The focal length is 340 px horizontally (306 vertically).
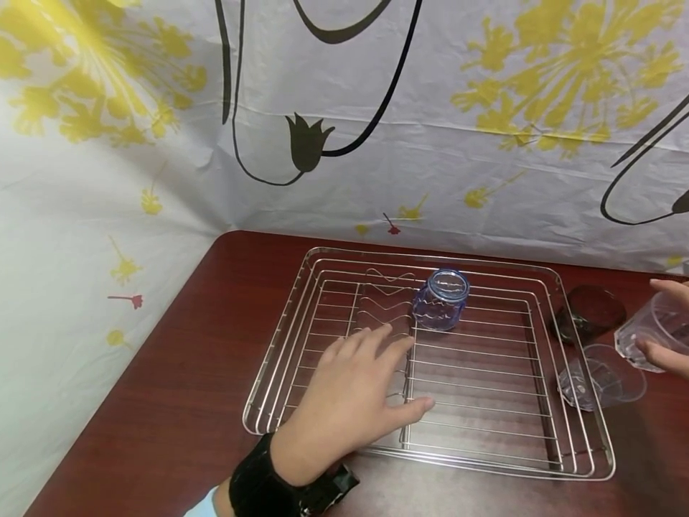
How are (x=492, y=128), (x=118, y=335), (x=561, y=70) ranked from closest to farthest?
(x=561, y=70), (x=492, y=128), (x=118, y=335)

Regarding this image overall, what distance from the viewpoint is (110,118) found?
0.445 meters

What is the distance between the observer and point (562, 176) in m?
0.474

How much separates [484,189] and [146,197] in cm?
52.5

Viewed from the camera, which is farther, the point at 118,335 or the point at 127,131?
the point at 118,335

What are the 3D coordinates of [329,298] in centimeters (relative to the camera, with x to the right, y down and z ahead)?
(-2.6, 8.1, 62.3)

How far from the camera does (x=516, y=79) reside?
15.25 inches

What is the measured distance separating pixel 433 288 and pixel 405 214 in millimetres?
185

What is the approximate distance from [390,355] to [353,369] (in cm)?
4.2

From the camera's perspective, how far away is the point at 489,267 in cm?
52.4

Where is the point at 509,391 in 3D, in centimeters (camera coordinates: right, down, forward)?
(24.5, 22.0, 47.6)

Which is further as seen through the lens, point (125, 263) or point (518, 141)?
point (125, 263)

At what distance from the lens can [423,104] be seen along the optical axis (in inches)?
17.21

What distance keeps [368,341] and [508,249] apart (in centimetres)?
40.3

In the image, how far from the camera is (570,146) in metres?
0.439

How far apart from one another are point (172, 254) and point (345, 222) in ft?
1.013

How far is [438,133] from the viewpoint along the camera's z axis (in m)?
0.465

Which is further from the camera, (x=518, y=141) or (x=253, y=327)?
(x=253, y=327)

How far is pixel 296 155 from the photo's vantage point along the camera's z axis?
54.6 cm

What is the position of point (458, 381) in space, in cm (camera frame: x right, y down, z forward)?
(17.4, 20.9, 49.8)

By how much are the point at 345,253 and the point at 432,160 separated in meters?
0.249

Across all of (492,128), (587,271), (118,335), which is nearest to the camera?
(492,128)

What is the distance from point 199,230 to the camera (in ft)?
2.244
